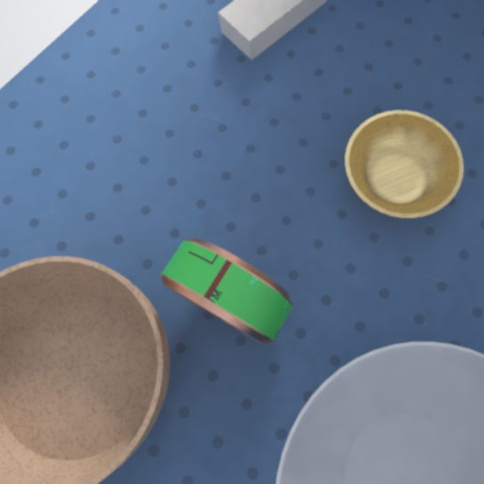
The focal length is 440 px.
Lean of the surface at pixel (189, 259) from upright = 57°
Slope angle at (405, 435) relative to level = 0°
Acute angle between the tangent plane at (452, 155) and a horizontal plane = 68°
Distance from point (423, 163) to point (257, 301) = 19.2 centimeters
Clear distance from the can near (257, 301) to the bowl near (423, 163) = 9.2 centimeters
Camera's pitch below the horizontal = 73°
